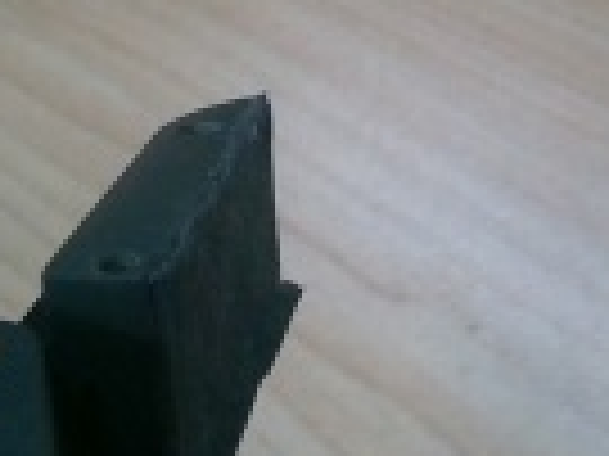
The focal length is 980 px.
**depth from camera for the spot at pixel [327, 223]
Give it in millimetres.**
194

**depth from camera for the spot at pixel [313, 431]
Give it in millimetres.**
177

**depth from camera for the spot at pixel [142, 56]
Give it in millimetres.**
228

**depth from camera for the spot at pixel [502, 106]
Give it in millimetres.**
194

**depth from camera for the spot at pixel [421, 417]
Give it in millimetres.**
172

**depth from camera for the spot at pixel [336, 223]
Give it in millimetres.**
194

